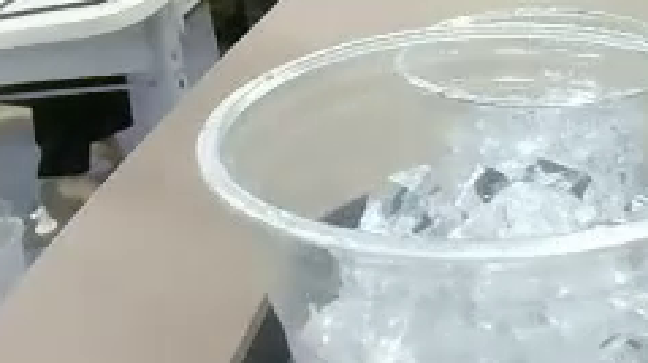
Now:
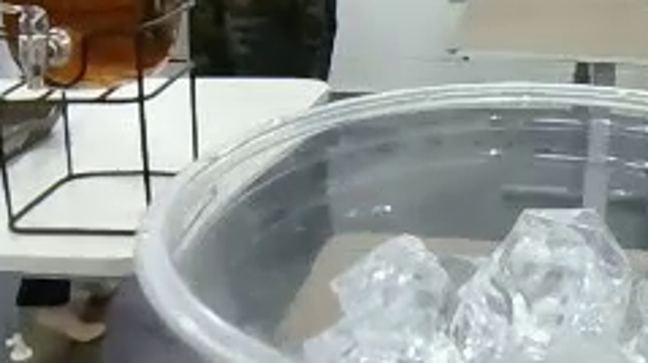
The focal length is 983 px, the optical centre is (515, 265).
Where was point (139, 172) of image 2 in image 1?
out of view
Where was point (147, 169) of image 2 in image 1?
out of view
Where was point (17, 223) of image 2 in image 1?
out of view
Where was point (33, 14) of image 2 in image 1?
out of view
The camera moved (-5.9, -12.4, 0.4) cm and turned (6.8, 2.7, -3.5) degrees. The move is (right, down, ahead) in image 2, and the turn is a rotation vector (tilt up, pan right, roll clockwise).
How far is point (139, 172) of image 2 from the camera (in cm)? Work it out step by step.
Same point in image 1: out of view, so can't triangulate
Depth by eye: about 87.0 cm
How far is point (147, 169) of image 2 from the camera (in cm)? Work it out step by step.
Same point in image 1: out of view, so can't triangulate
Depth by eye: about 87.8 cm
